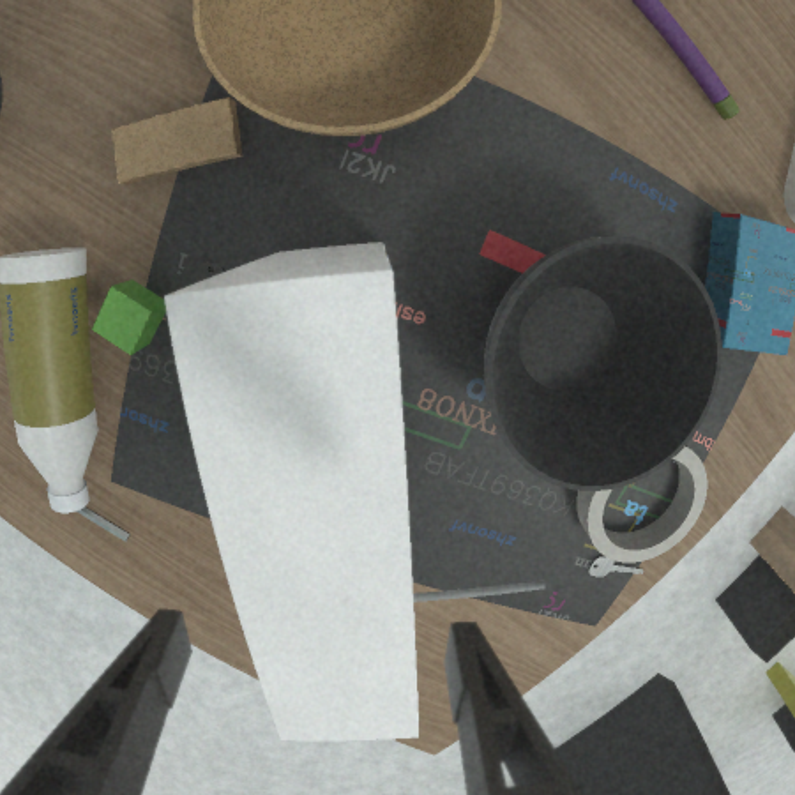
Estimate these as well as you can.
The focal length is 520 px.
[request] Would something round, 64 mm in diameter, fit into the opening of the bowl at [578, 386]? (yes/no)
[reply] Yes.
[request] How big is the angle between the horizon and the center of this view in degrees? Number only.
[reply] 71
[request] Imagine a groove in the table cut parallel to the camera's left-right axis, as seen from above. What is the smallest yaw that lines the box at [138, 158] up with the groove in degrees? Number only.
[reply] 6
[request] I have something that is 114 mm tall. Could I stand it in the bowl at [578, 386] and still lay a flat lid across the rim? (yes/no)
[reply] No.
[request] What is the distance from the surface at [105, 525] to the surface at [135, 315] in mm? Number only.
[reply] 179
